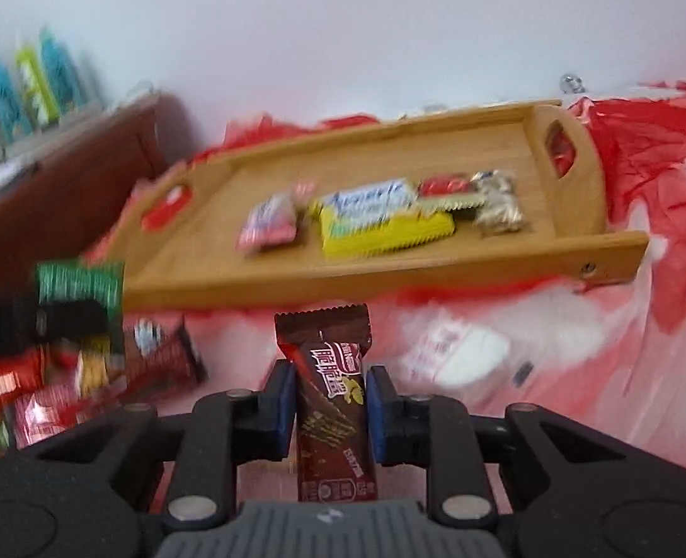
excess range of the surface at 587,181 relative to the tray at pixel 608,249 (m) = 0.04
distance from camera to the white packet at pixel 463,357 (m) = 0.18
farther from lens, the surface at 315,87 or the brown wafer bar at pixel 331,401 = surface at 315,87
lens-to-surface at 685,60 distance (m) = 0.51
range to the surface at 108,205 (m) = 0.60
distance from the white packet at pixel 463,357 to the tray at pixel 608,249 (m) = 0.09
